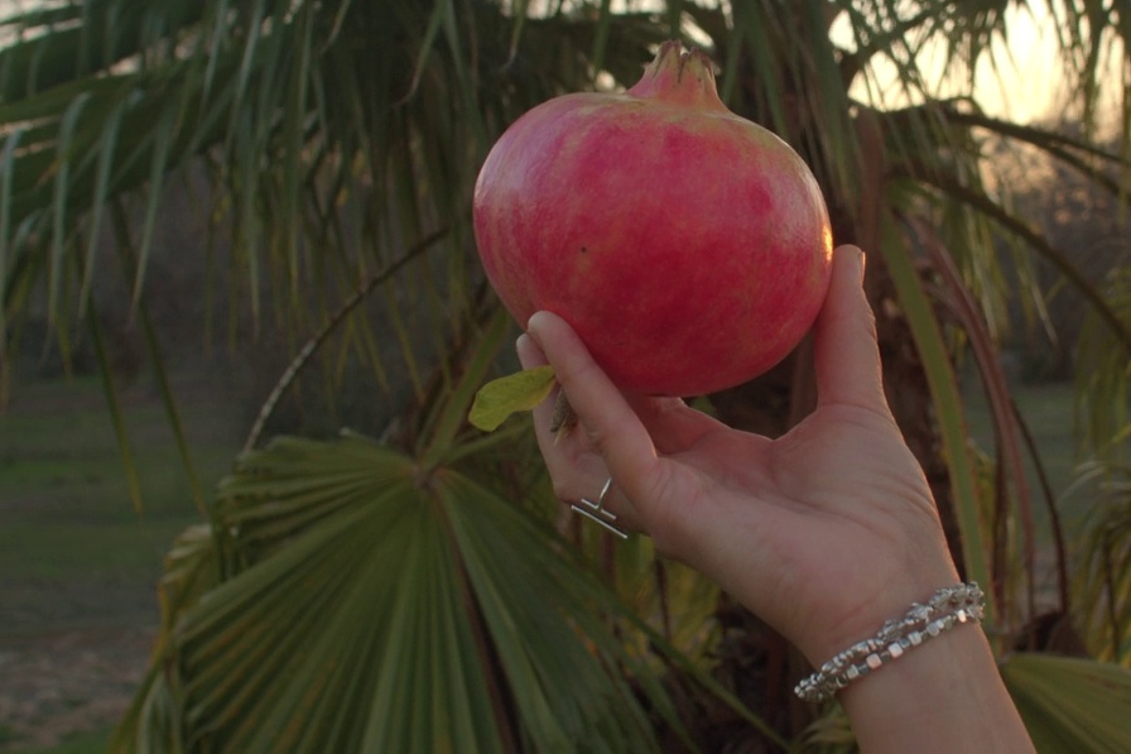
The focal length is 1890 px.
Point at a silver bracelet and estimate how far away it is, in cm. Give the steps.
Pixel: (895, 639)
Edge pixels: (798, 695), (982, 591)
Size in the image = √((982 − 798)² + (695 − 591)²) = 211 px
Actual size ≈ 6.5 cm
Depth = focal length × actual size ÷ size in the image = 1890 × 6.5 ÷ 211 = 58.2 cm
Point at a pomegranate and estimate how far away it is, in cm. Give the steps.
Pixel: (655, 230)
Edge pixels: (494, 145), (814, 315)
Size in the image = √((814 − 494)² + (315 − 145)²) = 362 px
Actual size ≈ 10.2 cm
Depth = focal length × actual size ÷ size in the image = 1890 × 10.2 ÷ 362 = 53.3 cm
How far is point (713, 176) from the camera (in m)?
0.529
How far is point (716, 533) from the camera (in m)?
0.587
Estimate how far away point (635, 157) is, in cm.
52.5
